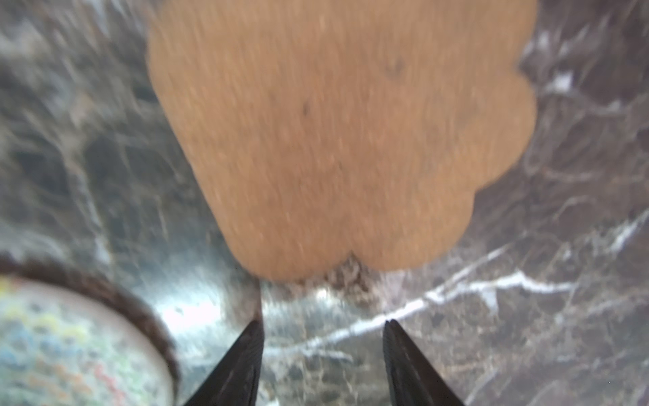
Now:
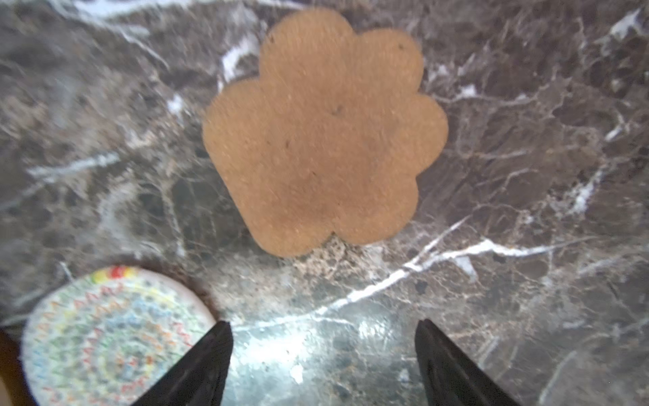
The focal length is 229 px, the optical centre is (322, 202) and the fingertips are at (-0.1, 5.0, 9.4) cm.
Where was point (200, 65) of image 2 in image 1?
out of view
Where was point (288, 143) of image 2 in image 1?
[307, 108]
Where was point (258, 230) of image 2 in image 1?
[240, 240]
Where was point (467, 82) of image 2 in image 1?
[566, 68]
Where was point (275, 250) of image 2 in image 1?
[264, 270]
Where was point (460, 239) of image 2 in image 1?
[493, 269]
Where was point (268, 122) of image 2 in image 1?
[278, 61]
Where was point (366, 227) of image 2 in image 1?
[397, 250]
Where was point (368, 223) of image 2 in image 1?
[400, 246]
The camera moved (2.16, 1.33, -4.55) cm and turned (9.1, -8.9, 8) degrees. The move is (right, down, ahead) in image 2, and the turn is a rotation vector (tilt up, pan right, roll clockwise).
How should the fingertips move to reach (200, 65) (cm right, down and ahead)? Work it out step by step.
Match in image 1: out of view, so can't triangulate
Depth by eye ≈ 11.9 cm
Right of the camera ≈ -6.4 cm
Down from the camera ≈ -6.7 cm
From the fingertips = (right, down, depth) − fingertips = (-6.4, -6.7, 11.9) − (-0.1, 5.0, 9.4) = (-6.3, -11.7, 2.5) cm
If I closed now, would that point be between the fingertips? no
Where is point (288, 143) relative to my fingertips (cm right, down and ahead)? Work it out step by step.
Match in image 1: (307, 108)
Lens distortion: small
Corrected for the turn = (307, 108) rotated by (-9.1, 8.9, -8) degrees = (333, 149)
Shift in x = 333 − 288 = 45 px
Pixels from centre = 333 − 322 = 11 px
Depth = (focal length × move right − pixels from centre × move ahead) / shift = (229 × 2.16 − 11 × (-4.55)) / 45 = (494.64 − (-50.05)) / 45 = 544.69 / 45 = 12.1 cm
Right of the camera ≈ -1.8 cm
Down from the camera ≈ -2.9 cm
From the fingertips = (right, down, depth) − fingertips = (-1.8, -2.9, 12.1) − (-0.1, 5.0, 9.4) = (-1.7, -7.9, 2.7) cm
If I closed now, would that point be between the fingertips? no
